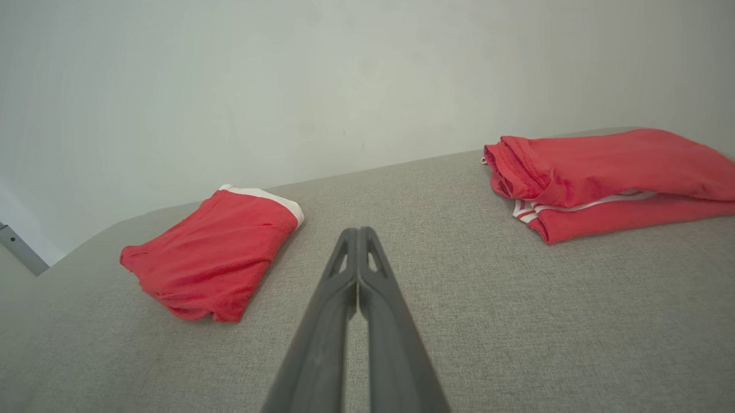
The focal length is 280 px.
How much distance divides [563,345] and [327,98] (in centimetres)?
57.5

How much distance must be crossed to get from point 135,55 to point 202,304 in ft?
2.156

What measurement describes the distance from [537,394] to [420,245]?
14.2cm

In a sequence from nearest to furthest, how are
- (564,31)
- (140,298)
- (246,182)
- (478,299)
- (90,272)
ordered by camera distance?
1. (478,299)
2. (140,298)
3. (90,272)
4. (564,31)
5. (246,182)

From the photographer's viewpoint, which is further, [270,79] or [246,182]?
[246,182]

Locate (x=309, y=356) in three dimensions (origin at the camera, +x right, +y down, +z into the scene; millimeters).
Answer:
(-13, 28, 61)

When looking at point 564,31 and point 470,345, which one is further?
point 564,31

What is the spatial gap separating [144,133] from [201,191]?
0.594ft

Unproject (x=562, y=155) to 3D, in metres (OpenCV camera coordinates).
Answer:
(0.203, -0.075, 0.291)

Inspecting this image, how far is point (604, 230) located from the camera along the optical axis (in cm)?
22.0

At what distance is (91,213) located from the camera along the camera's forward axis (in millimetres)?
804

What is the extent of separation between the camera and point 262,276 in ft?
0.903

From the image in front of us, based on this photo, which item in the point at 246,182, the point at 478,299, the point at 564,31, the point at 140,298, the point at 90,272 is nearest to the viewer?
the point at 478,299

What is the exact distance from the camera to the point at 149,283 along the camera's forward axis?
9.73 inches

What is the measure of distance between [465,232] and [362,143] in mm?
422

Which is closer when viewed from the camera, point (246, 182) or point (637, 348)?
point (637, 348)

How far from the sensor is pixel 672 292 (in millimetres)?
174

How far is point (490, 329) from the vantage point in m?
0.184

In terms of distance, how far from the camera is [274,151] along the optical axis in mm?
655

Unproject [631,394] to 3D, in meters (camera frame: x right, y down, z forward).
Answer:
(0.138, 0.088, 0.139)

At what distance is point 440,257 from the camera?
0.802 feet

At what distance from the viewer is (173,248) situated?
0.901 feet

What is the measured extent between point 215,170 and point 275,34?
34.3cm
